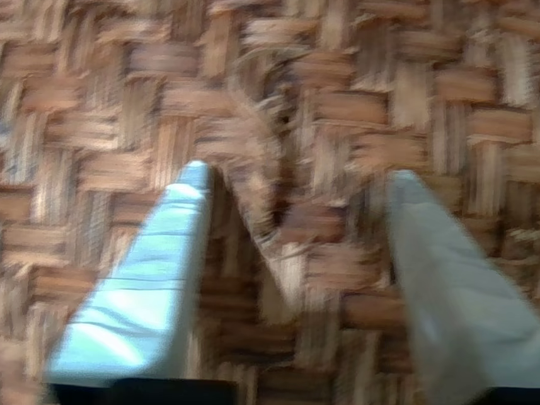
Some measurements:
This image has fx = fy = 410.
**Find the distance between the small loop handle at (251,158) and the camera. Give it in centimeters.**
14.1 centimeters from the camera.

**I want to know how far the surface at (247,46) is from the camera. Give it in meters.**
It's roughly 0.142 meters from the lens.

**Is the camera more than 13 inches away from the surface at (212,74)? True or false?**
false

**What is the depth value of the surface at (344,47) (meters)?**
About 0.142 meters.

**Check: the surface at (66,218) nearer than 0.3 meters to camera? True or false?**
true

